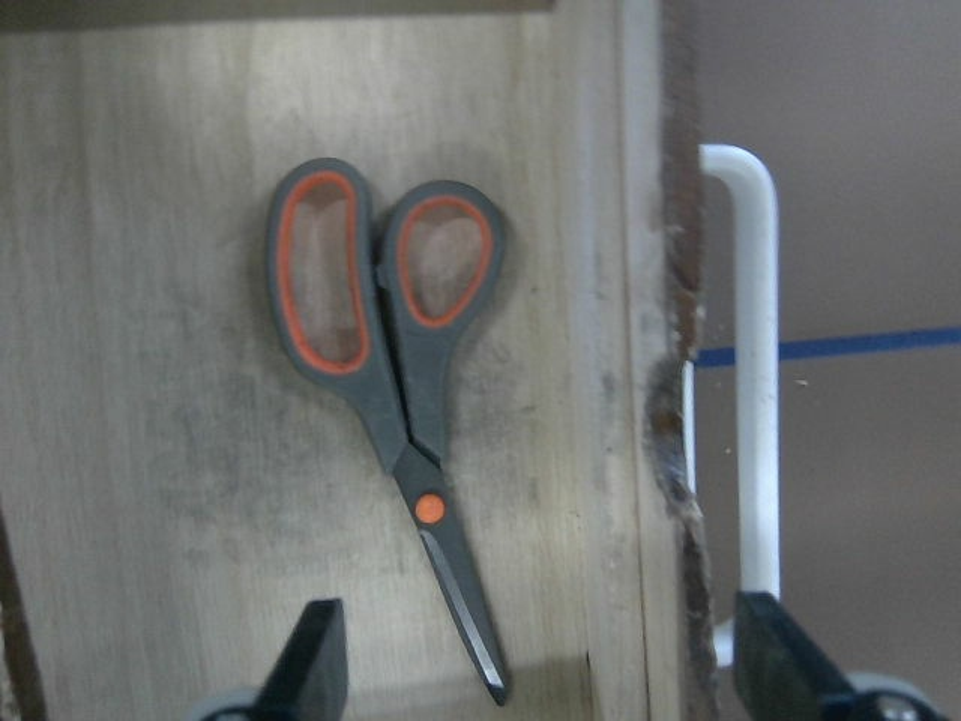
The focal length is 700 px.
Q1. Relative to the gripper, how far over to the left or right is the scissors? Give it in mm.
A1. 44 left

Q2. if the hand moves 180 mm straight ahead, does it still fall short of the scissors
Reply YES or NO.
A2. NO

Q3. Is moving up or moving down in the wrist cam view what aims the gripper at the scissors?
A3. up

